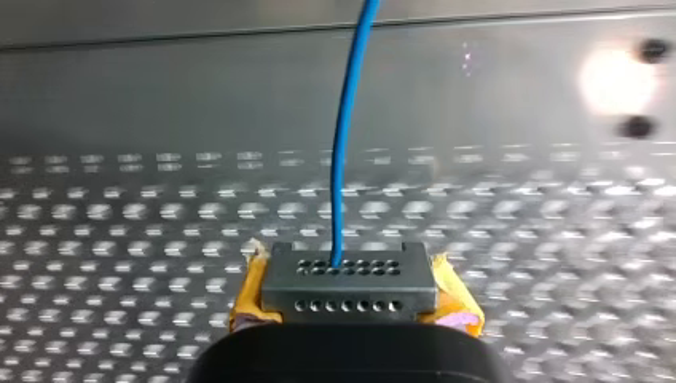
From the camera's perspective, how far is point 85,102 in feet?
0.752

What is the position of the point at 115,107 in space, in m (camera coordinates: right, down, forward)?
(-0.106, -0.046, 0.228)

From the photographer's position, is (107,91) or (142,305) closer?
(107,91)

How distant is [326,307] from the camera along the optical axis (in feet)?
0.359

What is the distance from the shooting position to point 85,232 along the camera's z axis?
0.250 m

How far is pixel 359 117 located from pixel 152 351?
17.1 cm

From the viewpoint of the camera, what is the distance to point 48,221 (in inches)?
9.88

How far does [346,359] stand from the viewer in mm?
76

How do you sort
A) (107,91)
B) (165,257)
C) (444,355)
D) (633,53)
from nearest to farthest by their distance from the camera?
(444,355)
(633,53)
(107,91)
(165,257)

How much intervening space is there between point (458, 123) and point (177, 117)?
0.421ft

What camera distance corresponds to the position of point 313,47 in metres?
0.207

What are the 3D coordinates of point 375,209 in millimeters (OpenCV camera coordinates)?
(17, 2, 224)

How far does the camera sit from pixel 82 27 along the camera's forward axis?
21.9cm

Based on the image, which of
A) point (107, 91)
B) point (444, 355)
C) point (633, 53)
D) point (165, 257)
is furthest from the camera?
point (165, 257)

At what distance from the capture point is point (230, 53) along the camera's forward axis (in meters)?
0.213

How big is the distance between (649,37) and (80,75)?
0.805ft

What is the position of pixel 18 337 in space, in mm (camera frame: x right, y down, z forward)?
(-185, 76, 276)

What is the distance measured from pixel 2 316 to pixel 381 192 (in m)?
0.228

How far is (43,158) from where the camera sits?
24.1 centimetres

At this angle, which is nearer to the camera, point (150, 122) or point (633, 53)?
point (633, 53)

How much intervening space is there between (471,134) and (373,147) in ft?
0.139

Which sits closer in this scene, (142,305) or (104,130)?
(104,130)

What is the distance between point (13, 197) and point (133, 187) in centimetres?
6.8
